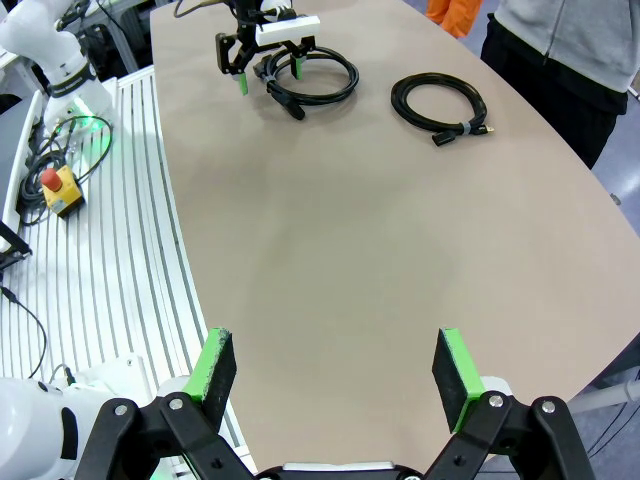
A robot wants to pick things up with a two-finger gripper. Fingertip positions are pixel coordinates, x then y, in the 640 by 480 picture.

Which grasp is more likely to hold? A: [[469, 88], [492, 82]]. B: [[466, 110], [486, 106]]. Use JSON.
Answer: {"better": "B", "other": "misses"}

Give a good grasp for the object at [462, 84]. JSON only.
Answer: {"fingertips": [[467, 113], [490, 121]]}

